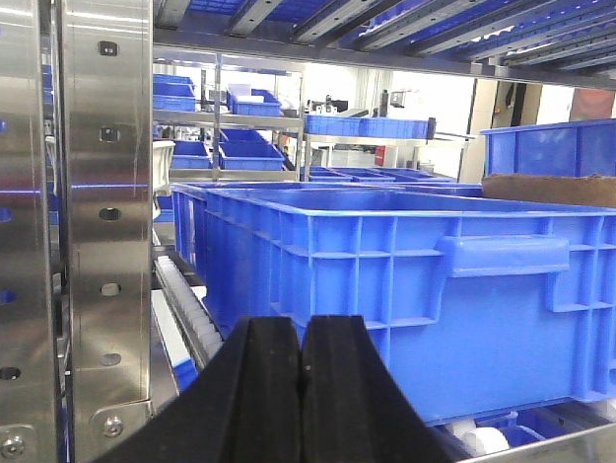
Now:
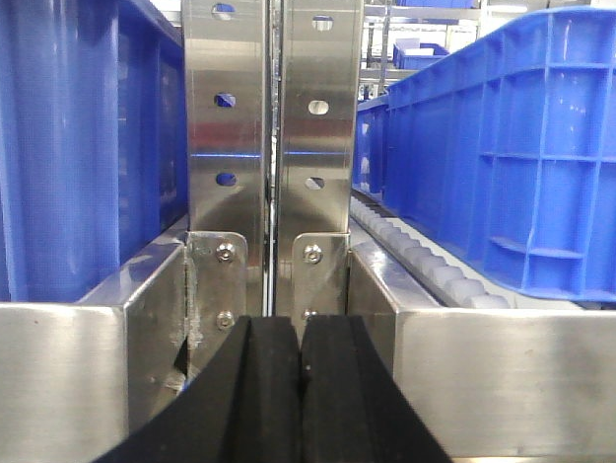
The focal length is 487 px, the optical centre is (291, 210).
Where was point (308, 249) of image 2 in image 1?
[107, 423]
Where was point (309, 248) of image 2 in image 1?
[110, 421]
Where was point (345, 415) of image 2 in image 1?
on the gripper
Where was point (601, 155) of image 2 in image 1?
hidden
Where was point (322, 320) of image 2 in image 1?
on the gripper
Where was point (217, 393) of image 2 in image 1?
on the gripper
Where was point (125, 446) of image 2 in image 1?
on the gripper
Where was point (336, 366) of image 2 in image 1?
on the gripper
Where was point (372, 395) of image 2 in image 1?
on the gripper
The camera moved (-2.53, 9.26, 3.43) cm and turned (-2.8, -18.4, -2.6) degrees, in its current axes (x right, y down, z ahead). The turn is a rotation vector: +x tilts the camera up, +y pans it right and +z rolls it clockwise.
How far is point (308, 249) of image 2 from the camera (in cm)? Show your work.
Match in image 1: (107, 423)
Lens distortion: small
Corrected for the turn = (107, 423) rotated by (2.8, 18.4, 2.6) degrees = (265, 378)
Shift in y = 378 − 249 = 129 px
Pixels from centre = 378 − 210 = 168 px
Depth = (focal length × move down − pixels from centre × move ahead) / shift = (487 × 9.26 − 168 × 3.43) / 129 = (4509.62 − 576.24) / 129 = 3933.38 / 129 = 30.5 cm
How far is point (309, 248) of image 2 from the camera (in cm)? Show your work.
Match in image 1: (110, 421)
Lens distortion: small
Corrected for the turn = (110, 421) rotated by (2.8, 18.4, 2.6) degrees = (268, 376)
Shift in y = 376 − 248 = 128 px
Pixels from centre = 376 − 210 = 166 px
Depth = (focal length × move down − pixels from centre × move ahead) / shift = (487 × 9.26 − 166 × 3.43) / 128 = (4509.62 − 569.38) / 128 = 3940.24 / 128 = 30.8 cm
